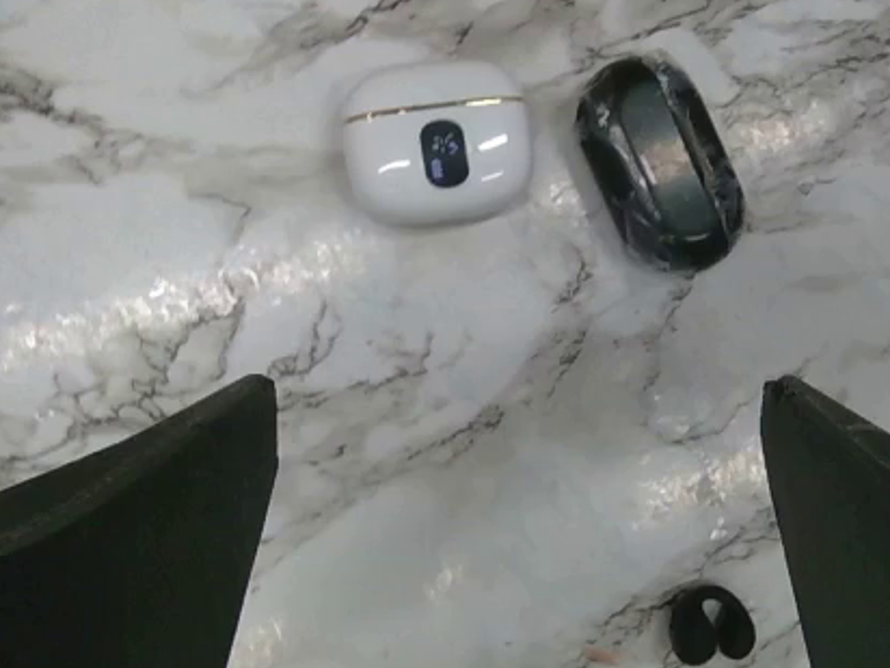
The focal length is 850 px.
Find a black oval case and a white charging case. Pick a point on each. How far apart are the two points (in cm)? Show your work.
Black oval case: at (649, 139), depth ≈ 24.3 cm
White charging case: at (437, 139), depth ≈ 23.3 cm
Offset in the image plane ≈ 5.9 cm
Depth offset = 24.3 - 23.3 = 1.0 cm
Total distance = √(offset in the image plane² + depth offset²) = √(5.9² + 1.0²) = 6.0 cm
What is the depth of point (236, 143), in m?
0.246
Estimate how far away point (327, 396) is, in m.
0.248
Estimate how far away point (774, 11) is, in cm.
27.8
